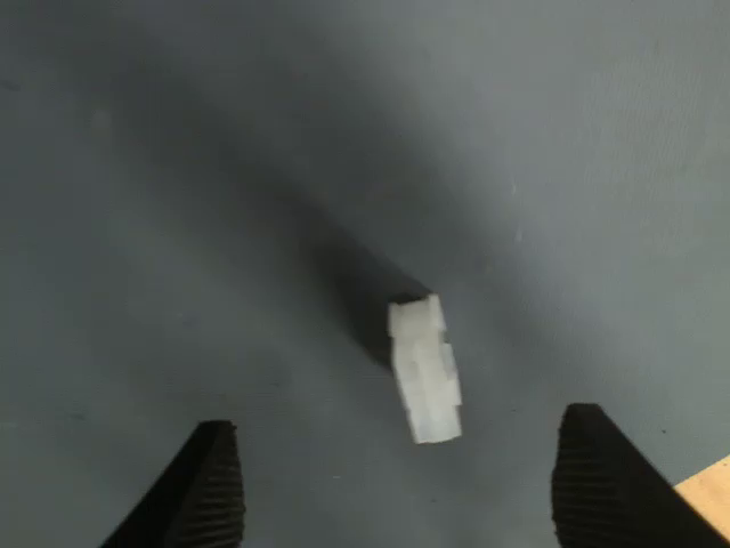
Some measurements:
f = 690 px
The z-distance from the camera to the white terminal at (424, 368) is 15.3 cm.
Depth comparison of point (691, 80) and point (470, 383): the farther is point (470, 383).
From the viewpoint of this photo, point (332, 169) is 15.6 cm away.
